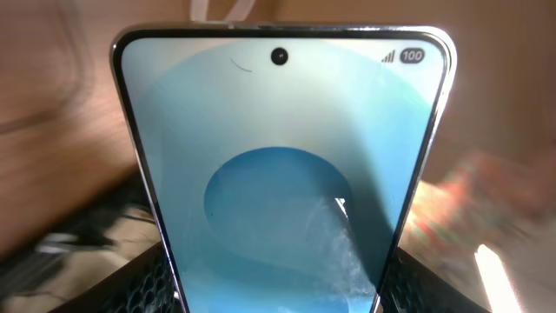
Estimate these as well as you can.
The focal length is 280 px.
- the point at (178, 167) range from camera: 7.2 cm
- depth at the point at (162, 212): 7.9 cm
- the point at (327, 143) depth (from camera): 6.8 cm
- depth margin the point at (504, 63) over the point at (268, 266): 51.4 cm
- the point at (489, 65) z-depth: 61.3 cm
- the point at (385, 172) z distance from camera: 7.2 cm
